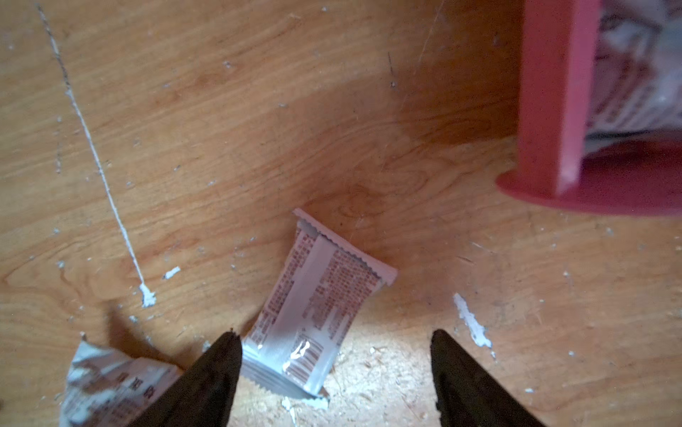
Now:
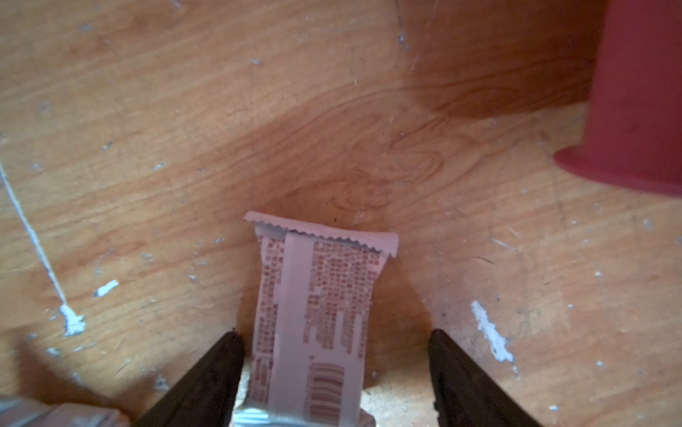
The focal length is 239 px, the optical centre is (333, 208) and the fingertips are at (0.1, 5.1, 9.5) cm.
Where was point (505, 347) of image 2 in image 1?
[483, 334]
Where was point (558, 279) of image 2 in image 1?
[529, 278]
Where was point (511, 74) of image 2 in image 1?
[483, 109]
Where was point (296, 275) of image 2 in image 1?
[314, 268]
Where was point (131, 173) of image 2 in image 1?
[192, 188]
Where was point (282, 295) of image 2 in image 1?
[299, 277]
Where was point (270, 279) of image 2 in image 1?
[296, 262]
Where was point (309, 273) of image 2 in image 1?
[324, 270]
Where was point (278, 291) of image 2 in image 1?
[297, 273]
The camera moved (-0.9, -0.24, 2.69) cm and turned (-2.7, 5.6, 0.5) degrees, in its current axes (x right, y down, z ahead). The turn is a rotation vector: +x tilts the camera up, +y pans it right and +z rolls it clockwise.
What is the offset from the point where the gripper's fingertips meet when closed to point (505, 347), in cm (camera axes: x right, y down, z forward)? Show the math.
Same point in image 1: (483, 334)
Lens distortion: small
Without the rotation = (483, 334) rotated by (2.7, -5.6, -0.5) degrees = (450, 313)
Disparity in x = 450 − 505 = -55 px
Pixels from centre = 450 − 333 = 117 px
Depth = (focal length × move right − pixels from centre × move ahead) ÷ disparity = (239 × (-0.9) − 117 × 2.69) ÷ (-55) = (-215.1 − 314.73) ÷ (-55) = -529.83 ÷ (-55) = 9.6 cm
Right of the camera ≈ 6.9 cm
Down from the camera ≈ 5.3 cm
Offset = (right, down, depth) − fingertips = (6.9, 5.3, 9.6) − (0.1, 5.1, 9.5) = (6.8, 0.2, 0.1) cm
Between the fingers? no
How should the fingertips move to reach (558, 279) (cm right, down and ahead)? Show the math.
Same point in image 1: (529, 278)
Lens distortion: small
Without the rotation = (529, 278) rotated by (2.7, -5.6, -0.5) degrees = (491, 260)
Disparity in x = 491 − 558 = -67 px
Pixels from centre = 491 − 333 = 158 px
Depth = (focal length × move right − pixels from centre × move ahead) ÷ disparity = (239 × (-0.9) − 158 × 2.69) ÷ (-67) = (-215.1 − 425.02) ÷ (-67) = -640.12 ÷ (-67) = 9.6 cm
Right of the camera = (x − centre x) × depth ÷ focal length = (558 − 333) × 9.6 ÷ 239 = 9.0 cm
Down from the camera = (y − centre y) × depth ÷ focal length = (279 − 208) × 9.6 ÷ 239 = 2.9 cm
Offset = (right, down, depth) − fingertips = (9.0, 2.9, 9.6) − (0.1, 5.1, 9.5) = (8.9, -2.2, 0.1) cm
Between the fingers? no
